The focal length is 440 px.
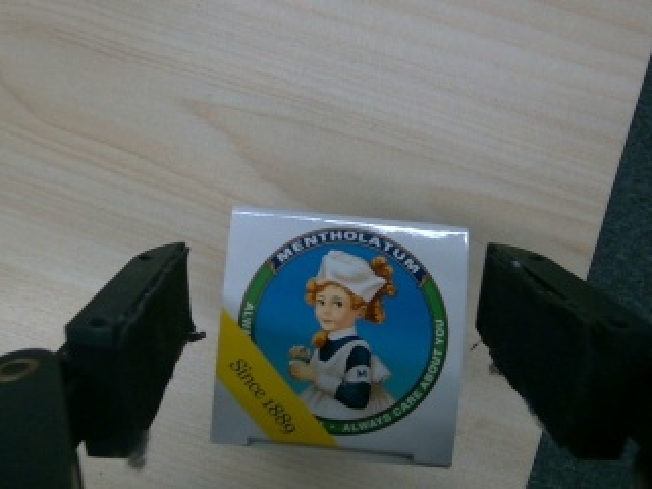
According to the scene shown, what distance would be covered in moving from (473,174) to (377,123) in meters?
0.04

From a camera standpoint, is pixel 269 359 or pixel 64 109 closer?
pixel 269 359

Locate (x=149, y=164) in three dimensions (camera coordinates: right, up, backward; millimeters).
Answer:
(-59, 27, -145)

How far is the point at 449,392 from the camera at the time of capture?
3.28 inches

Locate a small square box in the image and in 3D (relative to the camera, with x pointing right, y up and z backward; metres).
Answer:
[339, 337], at (0.002, -0.017, -0.082)

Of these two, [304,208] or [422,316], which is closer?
[422,316]

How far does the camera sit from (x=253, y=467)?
143 mm

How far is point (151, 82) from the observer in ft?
0.48

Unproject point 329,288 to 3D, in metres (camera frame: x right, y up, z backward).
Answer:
(0.000, -0.008, -0.083)

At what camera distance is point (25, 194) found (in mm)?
142

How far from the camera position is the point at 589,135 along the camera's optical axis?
155mm

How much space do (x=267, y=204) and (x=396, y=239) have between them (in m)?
0.07

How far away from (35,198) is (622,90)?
20.2 centimetres

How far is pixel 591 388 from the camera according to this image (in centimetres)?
7.0

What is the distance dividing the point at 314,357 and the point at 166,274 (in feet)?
0.10

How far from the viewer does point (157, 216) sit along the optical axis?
14.4cm

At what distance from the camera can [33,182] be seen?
142mm
